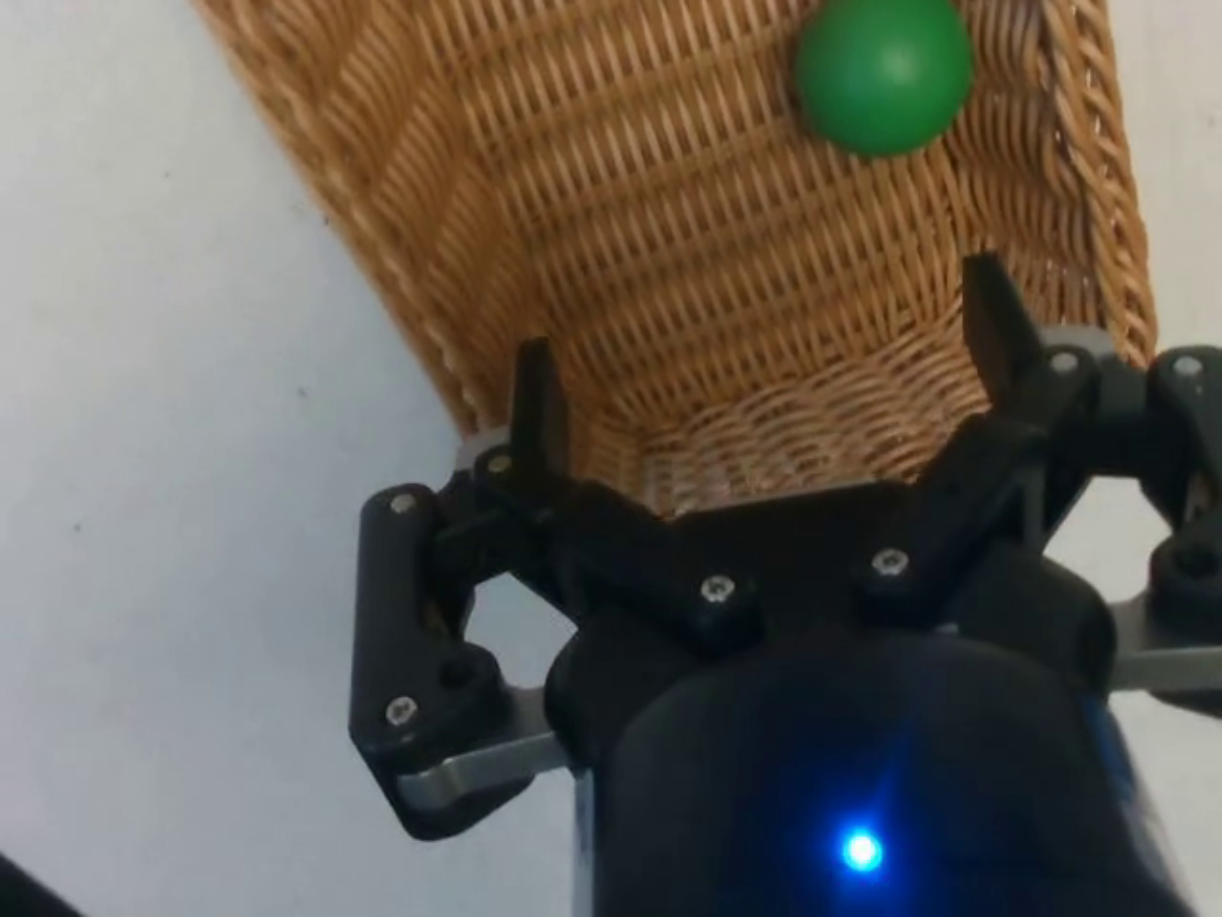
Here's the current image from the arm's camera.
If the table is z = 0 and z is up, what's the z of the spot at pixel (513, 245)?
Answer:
1.6 cm
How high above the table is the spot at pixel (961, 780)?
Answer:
26.9 cm
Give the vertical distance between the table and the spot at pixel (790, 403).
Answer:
1.5 cm
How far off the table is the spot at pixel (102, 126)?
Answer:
0.0 cm
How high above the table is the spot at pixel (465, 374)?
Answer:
6.4 cm
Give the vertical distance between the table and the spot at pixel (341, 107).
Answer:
5.4 cm
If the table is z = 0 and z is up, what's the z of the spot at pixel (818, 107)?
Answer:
2.7 cm
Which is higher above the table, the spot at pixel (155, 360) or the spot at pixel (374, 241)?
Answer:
the spot at pixel (374, 241)
